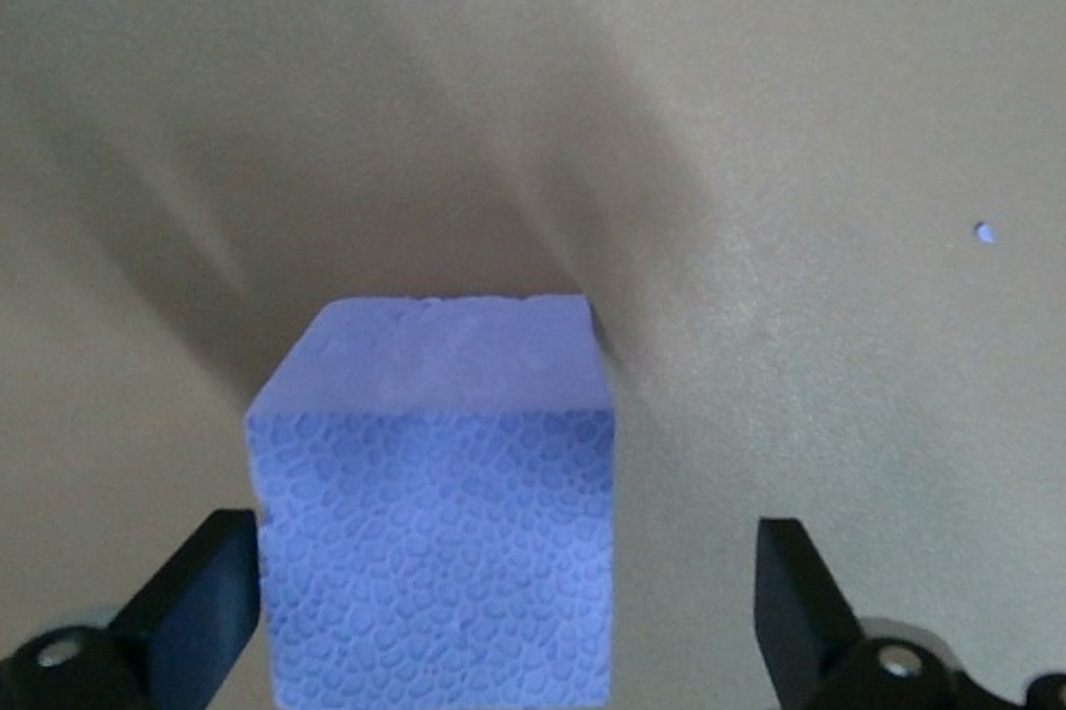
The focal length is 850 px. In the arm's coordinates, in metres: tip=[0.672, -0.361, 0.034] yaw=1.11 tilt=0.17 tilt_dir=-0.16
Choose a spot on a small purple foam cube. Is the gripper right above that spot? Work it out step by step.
Small purple foam cube: at (437, 505)
Going straight down, the gripper lands at: (508, 561)
Error right in the picture: about -0.010 m
Error up in the picture: about 0.025 m
Picture right, in the arm's axes = (cos(yaw), sin(yaw)) = (cos(1.11), sin(1.11)) = (0.445, 0.896)
Picture up, in the arm's axes = (-sin(yaw), cos(yaw)) = (-0.896, 0.445)
Move = error right * picture right + error up * picture up = -0.010 * (0.445, 0.896) + 0.025 * (-0.896, 0.445) = (-0.027, 0.002) m
Target = tip + move = (0.672, -0.361) + (-0.027, 0.002) = (0.645, -0.359) m
Distance to move = sqrt((-0.027)^2 + 0.002^2) = 0.027 m
Lined up (within 0.02 m)? 0.027 >= 0.02, so no
